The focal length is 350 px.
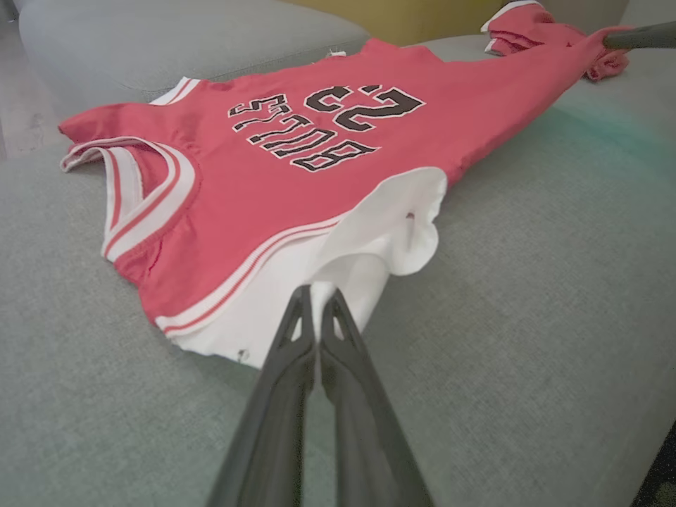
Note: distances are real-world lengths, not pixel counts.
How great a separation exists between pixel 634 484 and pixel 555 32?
1.738 ft

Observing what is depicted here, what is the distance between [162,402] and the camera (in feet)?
0.462

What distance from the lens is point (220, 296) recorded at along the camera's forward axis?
0.157 metres

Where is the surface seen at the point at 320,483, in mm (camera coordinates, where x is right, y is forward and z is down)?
(-6, 125, 87)

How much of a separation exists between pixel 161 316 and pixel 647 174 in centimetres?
39.1

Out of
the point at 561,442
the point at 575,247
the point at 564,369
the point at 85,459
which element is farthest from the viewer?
the point at 575,247

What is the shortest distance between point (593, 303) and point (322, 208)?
0.166 metres

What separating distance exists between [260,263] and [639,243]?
0.839ft

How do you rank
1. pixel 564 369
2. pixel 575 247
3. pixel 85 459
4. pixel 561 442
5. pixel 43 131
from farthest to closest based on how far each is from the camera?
pixel 43 131 > pixel 575 247 > pixel 564 369 > pixel 561 442 > pixel 85 459

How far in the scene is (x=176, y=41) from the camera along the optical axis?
582 millimetres

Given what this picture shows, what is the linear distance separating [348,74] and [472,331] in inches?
12.70

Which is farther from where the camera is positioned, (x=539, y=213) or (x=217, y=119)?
(x=217, y=119)

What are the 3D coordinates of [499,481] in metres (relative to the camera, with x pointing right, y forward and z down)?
(0.064, 0.133, 0.090)

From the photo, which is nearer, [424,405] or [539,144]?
[424,405]

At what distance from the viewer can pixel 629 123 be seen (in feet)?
1.206

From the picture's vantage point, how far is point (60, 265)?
0.621 feet

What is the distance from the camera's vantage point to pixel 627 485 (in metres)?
0.140

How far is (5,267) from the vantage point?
7.35 inches

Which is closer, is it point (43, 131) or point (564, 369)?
point (564, 369)

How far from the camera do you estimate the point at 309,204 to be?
0.708 feet

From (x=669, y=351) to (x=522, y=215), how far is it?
11.1cm

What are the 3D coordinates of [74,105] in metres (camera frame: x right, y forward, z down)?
(-0.593, 0.734, -0.334)

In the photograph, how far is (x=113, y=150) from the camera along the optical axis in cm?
25.1
